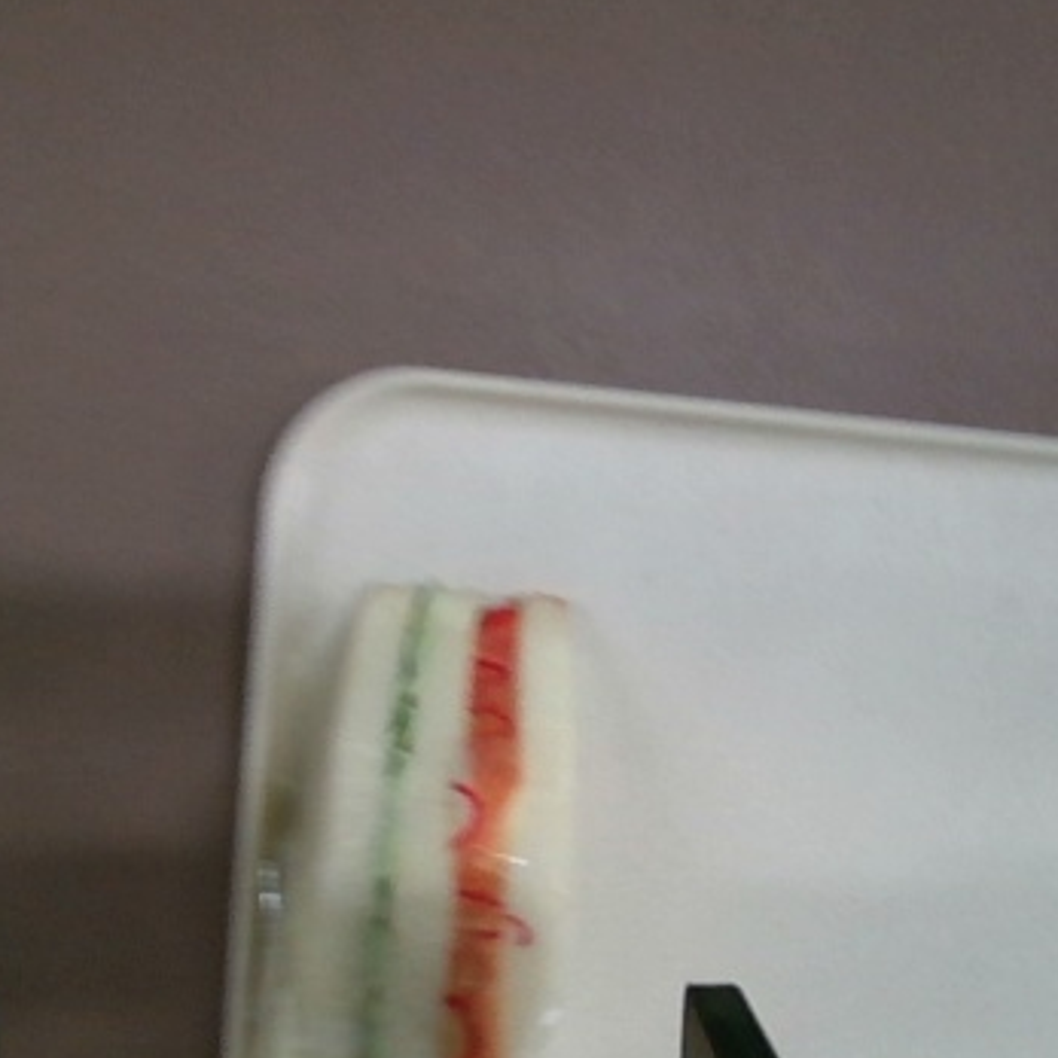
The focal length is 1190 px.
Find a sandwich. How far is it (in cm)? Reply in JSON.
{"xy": [428, 919], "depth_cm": 19.8}
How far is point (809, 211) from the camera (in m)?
0.284
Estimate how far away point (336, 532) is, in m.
0.277
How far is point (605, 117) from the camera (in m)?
0.276
